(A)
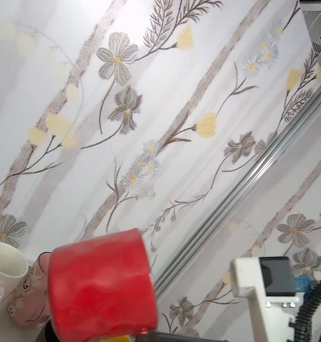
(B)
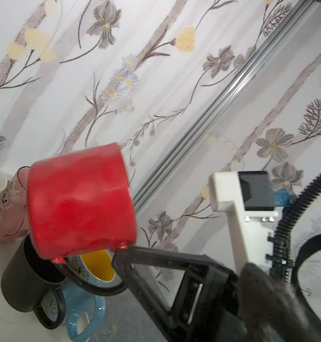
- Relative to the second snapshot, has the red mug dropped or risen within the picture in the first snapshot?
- dropped
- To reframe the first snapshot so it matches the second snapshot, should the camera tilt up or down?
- down
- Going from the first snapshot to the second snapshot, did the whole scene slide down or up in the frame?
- up
